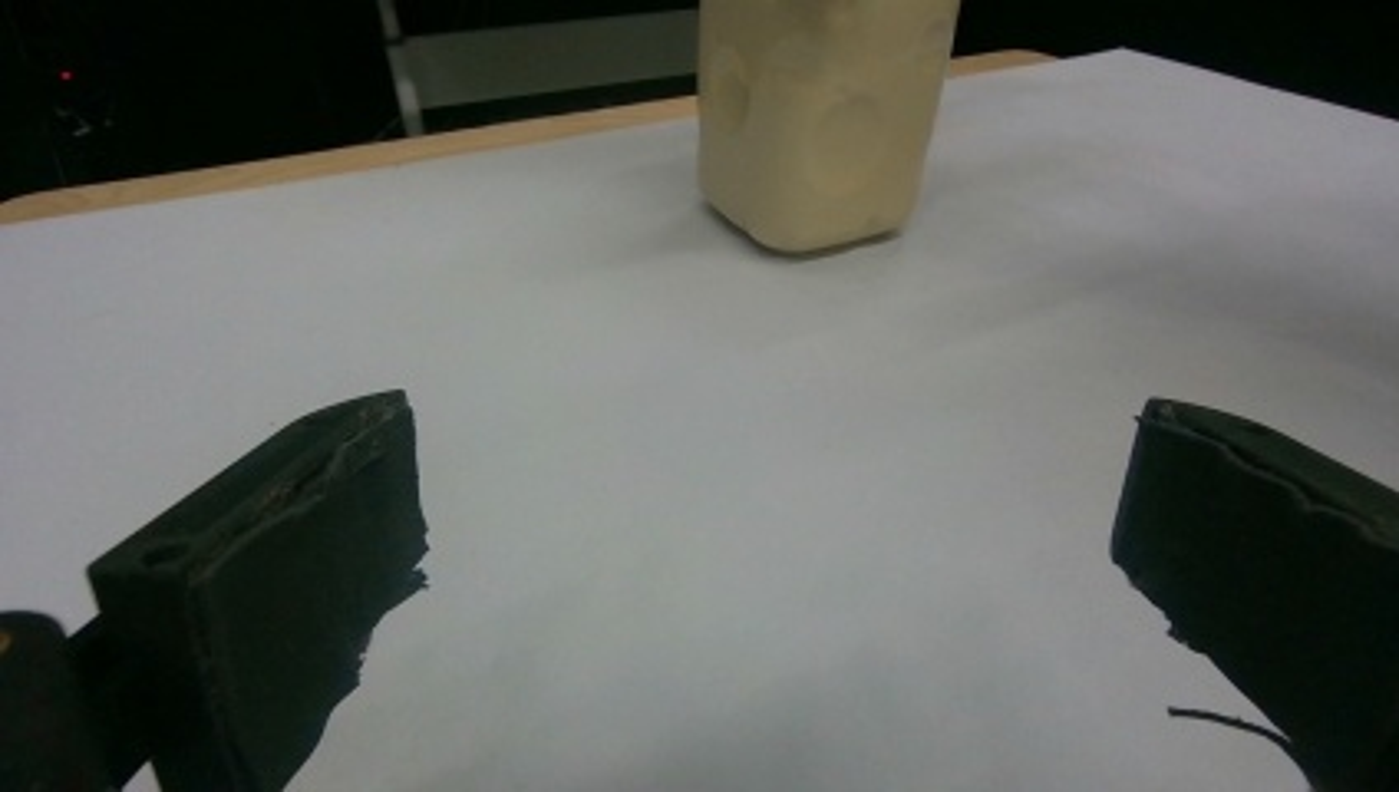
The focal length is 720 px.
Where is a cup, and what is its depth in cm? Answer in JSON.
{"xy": [823, 113], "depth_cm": 26.6}
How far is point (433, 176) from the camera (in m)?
0.376
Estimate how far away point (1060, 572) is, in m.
0.185
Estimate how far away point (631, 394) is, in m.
0.238
